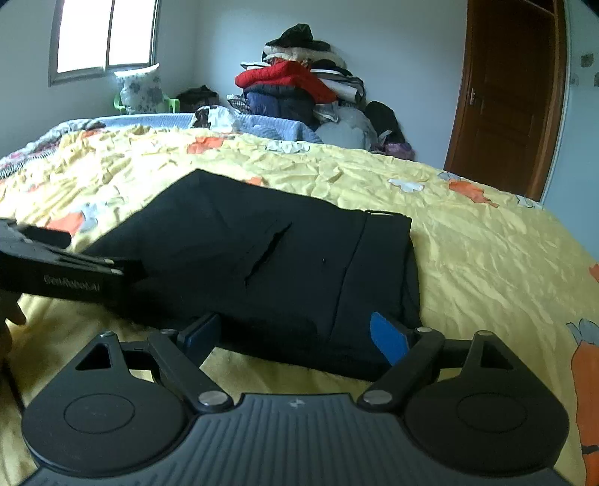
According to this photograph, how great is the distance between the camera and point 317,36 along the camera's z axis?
6.102 feet

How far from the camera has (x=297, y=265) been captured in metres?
0.193

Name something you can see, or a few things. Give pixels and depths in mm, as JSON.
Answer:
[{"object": "pants", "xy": [281, 262], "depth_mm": 195}]

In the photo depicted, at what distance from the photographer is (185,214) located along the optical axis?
9.86 inches

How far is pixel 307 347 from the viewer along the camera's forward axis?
0.147m

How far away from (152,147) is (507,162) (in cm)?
243.6

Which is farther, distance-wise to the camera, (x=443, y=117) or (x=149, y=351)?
(x=443, y=117)

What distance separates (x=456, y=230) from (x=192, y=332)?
320 millimetres

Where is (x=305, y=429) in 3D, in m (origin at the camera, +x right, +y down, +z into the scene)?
(0.002, 0.035, 0.047)

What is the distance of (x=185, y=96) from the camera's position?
2.253 metres

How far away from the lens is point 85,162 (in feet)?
1.485

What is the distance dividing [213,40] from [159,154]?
2587mm

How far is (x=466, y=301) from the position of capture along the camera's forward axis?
0.645 feet

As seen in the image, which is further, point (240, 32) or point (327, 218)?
point (240, 32)

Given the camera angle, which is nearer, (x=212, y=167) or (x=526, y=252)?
(x=526, y=252)

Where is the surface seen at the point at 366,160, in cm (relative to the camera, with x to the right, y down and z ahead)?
(13.9, -18.4, 53.5)

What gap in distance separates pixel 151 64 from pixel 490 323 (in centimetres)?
289.6

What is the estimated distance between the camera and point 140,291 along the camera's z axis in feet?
0.520
